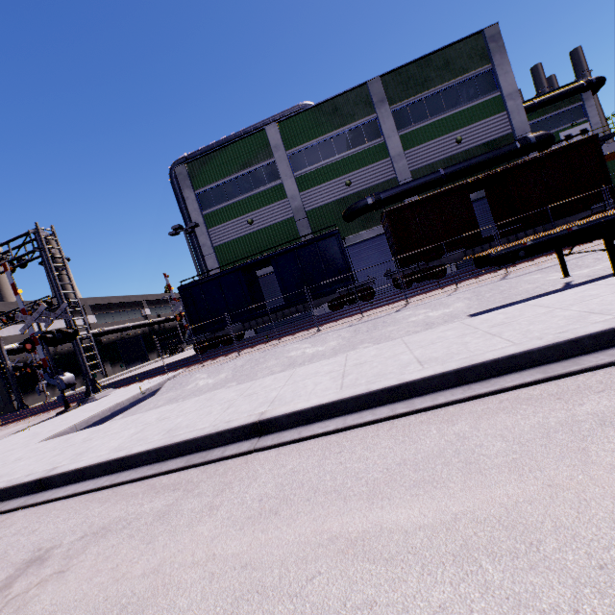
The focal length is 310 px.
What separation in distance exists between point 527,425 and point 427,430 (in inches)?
35.6

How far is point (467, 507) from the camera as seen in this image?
2.14 metres

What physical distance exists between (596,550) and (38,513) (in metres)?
6.36

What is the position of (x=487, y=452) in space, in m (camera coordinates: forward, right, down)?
(2.64, 1.55, 1.24)

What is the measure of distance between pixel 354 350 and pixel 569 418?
682cm

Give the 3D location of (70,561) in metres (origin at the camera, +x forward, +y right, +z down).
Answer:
(3.04, -2.35, 2.52)

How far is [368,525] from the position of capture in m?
2.28

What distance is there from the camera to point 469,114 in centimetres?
2125

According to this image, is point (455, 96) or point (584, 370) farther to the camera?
point (455, 96)

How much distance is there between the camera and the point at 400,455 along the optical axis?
3.00 metres

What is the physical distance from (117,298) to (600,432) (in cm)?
5335

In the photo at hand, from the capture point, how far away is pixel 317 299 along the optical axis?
18953mm

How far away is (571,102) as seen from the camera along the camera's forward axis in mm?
33844

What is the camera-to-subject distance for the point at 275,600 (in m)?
1.93

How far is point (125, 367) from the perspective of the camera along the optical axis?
1722 inches

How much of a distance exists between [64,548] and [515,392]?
5234 mm

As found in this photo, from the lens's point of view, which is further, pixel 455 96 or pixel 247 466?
pixel 455 96

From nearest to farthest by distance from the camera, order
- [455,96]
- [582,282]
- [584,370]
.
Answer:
[584,370], [582,282], [455,96]

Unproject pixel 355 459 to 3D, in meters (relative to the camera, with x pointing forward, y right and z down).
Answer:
(3.19, 0.49, 1.58)

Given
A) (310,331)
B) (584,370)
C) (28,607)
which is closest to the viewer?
(28,607)

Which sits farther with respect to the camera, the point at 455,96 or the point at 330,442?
the point at 455,96

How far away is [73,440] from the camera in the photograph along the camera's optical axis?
7.44 metres

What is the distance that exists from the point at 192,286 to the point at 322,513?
761 inches
